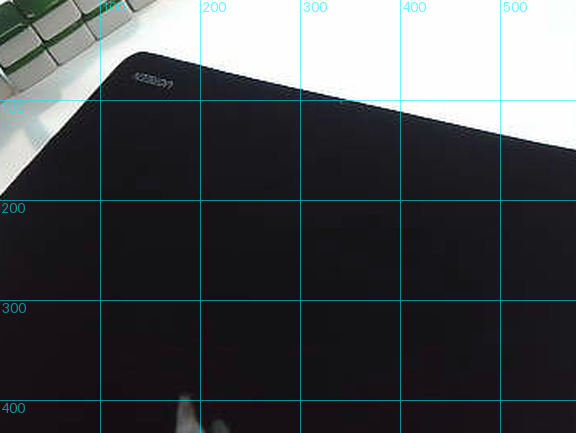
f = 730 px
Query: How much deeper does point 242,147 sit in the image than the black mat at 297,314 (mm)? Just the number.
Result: 73
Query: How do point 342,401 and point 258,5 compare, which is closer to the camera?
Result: point 342,401
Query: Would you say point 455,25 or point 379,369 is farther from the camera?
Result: point 455,25
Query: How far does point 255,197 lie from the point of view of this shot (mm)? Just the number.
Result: 389
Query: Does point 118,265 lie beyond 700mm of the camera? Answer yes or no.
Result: no
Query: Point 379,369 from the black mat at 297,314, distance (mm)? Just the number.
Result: 47
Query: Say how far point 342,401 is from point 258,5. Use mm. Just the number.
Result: 292
